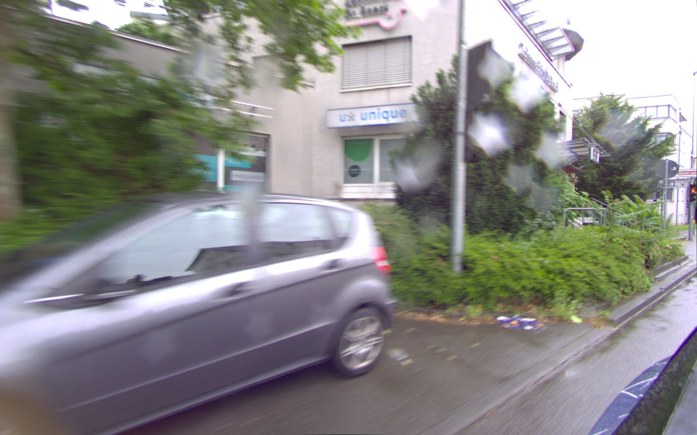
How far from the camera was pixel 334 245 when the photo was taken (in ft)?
10.3

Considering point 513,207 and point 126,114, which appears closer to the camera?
point 126,114

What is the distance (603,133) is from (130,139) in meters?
30.3

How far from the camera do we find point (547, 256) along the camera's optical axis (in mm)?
5662

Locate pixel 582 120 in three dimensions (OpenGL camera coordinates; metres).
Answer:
(17.86, 6.71, -27.02)

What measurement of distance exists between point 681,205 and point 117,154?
184 ft

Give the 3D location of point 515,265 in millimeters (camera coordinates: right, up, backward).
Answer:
(2508, -734, -5266)

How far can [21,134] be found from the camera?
4250 millimetres

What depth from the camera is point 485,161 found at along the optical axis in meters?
6.20

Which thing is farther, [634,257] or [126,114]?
[634,257]

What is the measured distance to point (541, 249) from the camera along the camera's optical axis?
595cm

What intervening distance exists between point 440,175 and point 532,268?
2.27m

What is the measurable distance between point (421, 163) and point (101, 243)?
19.1ft

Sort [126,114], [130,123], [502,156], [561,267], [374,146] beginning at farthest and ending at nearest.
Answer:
1. [374,146]
2. [502,156]
3. [561,267]
4. [130,123]
5. [126,114]

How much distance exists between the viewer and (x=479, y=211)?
20.9 ft

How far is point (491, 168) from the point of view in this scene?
629 cm

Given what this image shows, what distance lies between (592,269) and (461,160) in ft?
8.50

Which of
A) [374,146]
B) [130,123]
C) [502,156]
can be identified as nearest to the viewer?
[130,123]

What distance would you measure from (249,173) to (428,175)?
6.52m

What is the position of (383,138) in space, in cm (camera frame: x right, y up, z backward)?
(133, 242, -1208)

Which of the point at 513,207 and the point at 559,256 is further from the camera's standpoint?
the point at 513,207

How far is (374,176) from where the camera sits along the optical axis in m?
12.2

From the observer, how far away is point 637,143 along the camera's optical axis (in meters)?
24.8
